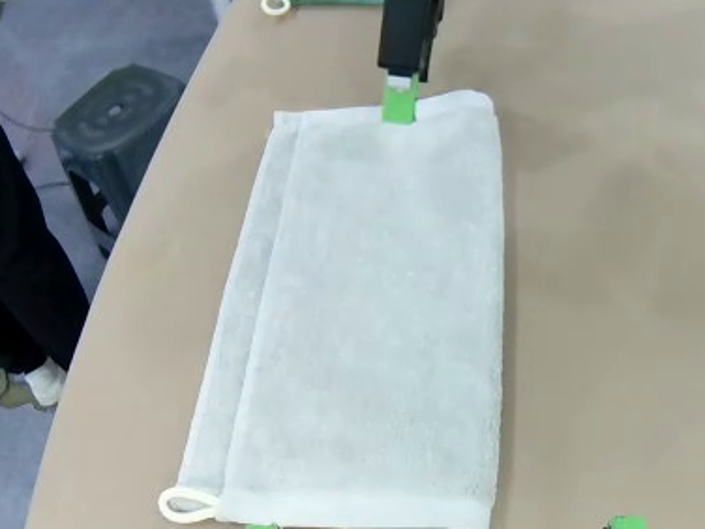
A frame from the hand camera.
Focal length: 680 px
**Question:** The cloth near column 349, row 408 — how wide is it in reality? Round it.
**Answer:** ~19 cm

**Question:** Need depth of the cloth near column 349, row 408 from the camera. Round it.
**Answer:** ~41 cm

